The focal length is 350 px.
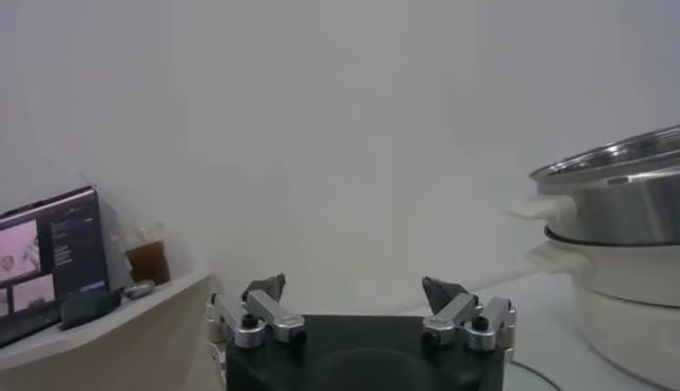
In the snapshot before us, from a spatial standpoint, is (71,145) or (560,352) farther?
(71,145)

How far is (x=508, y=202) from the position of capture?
28.06 inches

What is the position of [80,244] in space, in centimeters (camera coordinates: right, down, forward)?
(-58.0, 10.6, 76.7)

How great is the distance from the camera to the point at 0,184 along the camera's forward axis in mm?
821

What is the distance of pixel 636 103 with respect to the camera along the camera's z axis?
673mm

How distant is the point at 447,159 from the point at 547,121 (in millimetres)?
209

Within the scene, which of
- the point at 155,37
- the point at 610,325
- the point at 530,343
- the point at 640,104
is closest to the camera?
the point at 610,325

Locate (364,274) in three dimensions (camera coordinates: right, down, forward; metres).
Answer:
(0.050, 0.167, 0.752)

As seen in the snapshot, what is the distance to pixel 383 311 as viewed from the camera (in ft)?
2.457

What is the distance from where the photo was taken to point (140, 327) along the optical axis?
810 mm

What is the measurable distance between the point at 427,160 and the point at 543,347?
39.5 cm

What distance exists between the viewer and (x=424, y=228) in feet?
2.406

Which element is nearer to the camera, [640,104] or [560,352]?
[560,352]

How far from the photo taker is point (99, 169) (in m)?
0.798

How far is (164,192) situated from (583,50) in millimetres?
929

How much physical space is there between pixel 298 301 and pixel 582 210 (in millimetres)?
586

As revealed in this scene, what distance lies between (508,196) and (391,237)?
0.830ft

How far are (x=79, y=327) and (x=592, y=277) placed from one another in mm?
651

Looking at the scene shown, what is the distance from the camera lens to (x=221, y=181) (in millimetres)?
772

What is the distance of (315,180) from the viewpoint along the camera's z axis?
2.464 ft

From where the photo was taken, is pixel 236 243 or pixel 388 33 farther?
pixel 236 243

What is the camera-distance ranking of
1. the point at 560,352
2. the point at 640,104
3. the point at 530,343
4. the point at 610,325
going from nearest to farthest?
the point at 610,325, the point at 560,352, the point at 530,343, the point at 640,104

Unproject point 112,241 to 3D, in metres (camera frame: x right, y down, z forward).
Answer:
(-0.522, 0.102, 0.789)
